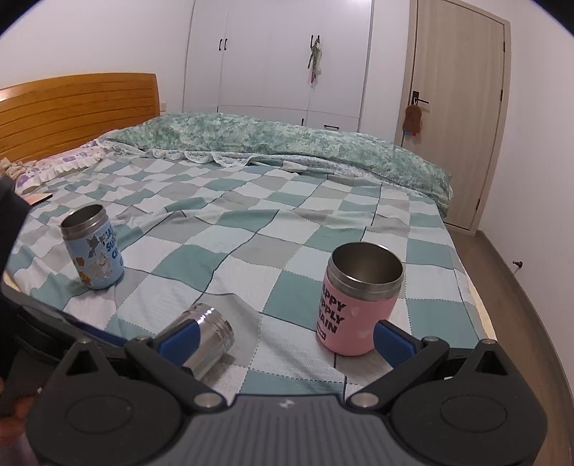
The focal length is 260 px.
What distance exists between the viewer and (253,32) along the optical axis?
167.1 centimetres

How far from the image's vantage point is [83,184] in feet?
2.493

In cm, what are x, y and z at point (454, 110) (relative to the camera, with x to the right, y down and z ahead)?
(129.8, -116.1, 153.9)

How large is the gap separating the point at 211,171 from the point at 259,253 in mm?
582

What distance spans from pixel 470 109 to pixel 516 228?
3.223ft

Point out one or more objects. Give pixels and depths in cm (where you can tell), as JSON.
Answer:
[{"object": "checked bedspread", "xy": [273, 229], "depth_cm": 54.9}, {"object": "wooden headboard", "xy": [72, 104]}, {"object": "pink cup", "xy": [355, 305], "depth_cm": 24.2}, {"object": "floor", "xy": [517, 305]}, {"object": "green duvet", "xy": [287, 140], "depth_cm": 101.7}, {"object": "door", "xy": [459, 108], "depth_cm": 151.3}]

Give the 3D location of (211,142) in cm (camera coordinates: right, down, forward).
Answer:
(-35.3, -53.9, 112.0)

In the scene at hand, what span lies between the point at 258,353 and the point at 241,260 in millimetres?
198

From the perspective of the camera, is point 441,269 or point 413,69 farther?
point 413,69

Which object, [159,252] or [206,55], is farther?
[206,55]

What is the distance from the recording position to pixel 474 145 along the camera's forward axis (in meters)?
1.611

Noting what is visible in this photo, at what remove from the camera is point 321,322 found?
0.950ft

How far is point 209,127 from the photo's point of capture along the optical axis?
1.194m

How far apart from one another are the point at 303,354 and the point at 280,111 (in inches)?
86.07

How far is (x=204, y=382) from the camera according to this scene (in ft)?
0.779

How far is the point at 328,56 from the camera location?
64.68 inches

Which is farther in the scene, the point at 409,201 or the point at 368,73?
the point at 368,73

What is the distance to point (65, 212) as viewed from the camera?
0.547m
